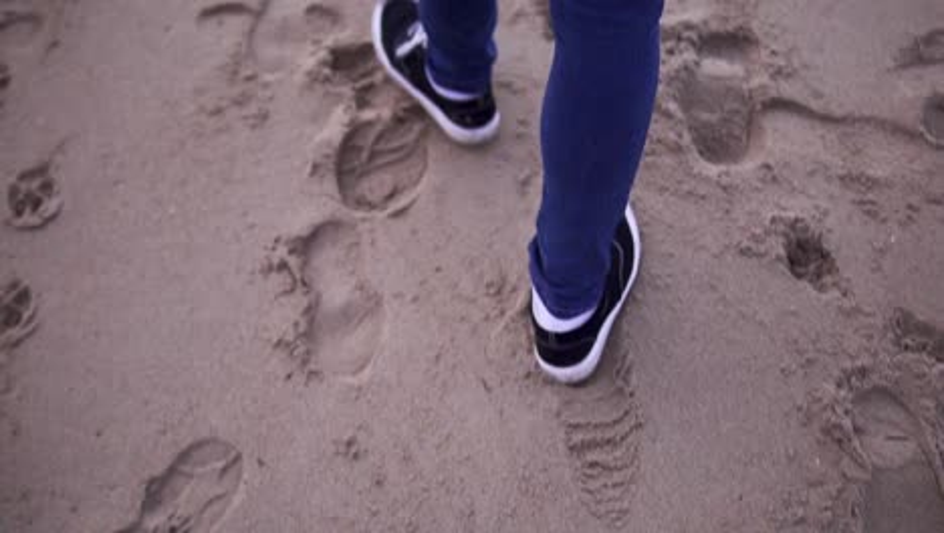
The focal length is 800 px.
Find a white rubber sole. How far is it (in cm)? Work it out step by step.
Location: (608, 324)
Edges: (567, 384), (638, 225)
Size in the image = sqrt((638 - 567)^2 + (384 - 225)^2) = 174 px
Physical size ≈ 22.2 cm
Distance = focal length * physical size / size in the image = 800 * 22.2 / 174 = 102.1 cm
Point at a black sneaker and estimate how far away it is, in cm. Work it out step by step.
Location: (596, 330)
Edges: (555, 378), (638, 227)
Size in the image = sqrt((638 - 555)^2 + (378 - 227)^2) = 172 px
Physical size ≈ 21.8 cm
Distance = focal length * physical size / size in the image = 800 * 21.8 / 172 = 101.4 cm
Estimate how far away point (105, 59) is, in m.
1.31
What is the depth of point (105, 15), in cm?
136.0
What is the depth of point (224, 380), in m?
1.06
